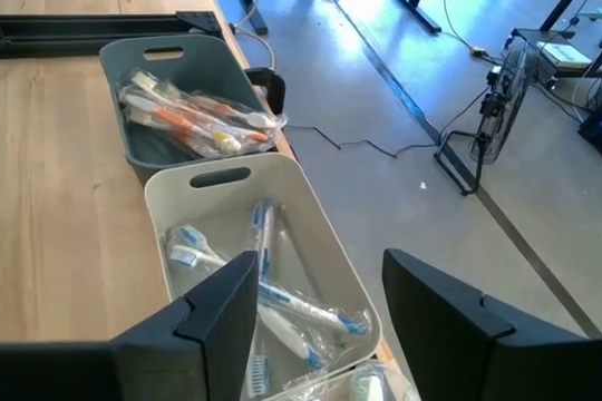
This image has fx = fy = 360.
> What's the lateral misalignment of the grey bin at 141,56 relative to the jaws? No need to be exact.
19 cm left
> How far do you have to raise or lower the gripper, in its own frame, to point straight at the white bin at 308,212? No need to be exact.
7 cm down
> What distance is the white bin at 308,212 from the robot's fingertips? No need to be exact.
about 22 cm
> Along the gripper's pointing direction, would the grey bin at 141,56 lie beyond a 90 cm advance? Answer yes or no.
no
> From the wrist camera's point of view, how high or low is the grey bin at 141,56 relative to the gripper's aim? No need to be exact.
7 cm up
